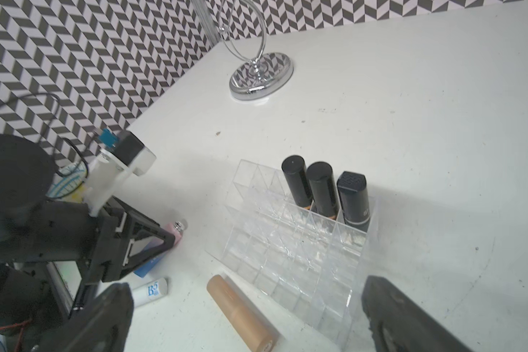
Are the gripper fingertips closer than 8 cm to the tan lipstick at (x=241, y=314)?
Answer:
no
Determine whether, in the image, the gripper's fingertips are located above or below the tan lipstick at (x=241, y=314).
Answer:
above
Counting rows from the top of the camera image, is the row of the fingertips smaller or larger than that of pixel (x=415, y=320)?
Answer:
smaller
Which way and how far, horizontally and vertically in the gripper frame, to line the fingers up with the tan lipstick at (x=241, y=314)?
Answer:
right: 0.6 cm and down: 13.8 cm
